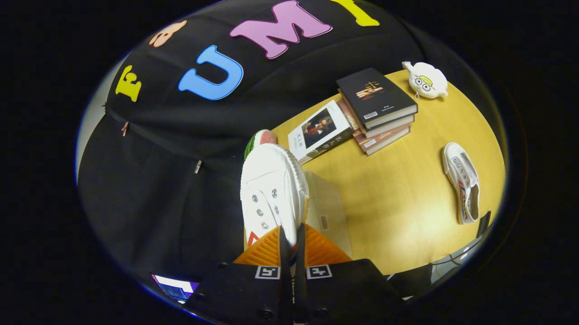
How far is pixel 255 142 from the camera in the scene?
0.625m

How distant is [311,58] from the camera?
495 mm

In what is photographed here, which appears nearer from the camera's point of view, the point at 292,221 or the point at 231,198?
the point at 292,221

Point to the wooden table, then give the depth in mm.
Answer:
(398, 198), 313 mm

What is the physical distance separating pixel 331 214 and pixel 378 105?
344mm

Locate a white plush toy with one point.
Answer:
(426, 80)

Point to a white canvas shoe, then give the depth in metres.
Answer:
(270,189), 0.141 metres

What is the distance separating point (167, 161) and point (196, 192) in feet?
1.132

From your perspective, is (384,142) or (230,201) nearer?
(384,142)

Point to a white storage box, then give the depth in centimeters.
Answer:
(328,212), 31.2 centimeters

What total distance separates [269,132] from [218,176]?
655 mm

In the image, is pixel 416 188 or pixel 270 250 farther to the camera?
pixel 416 188

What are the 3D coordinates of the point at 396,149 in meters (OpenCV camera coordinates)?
(0.305, -0.064, 0.360)

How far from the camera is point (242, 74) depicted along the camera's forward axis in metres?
0.540

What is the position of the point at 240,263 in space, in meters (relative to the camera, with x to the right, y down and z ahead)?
(-0.034, 0.070, 0.072)

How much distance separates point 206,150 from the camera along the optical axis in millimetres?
937

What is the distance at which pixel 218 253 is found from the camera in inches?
30.73

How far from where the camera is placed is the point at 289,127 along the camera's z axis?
0.737 meters

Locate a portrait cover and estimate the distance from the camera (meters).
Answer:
(319, 131), 0.498 meters

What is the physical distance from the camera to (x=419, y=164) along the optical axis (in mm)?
298

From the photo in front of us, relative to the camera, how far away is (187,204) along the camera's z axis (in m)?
0.805

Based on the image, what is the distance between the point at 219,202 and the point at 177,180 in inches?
14.56
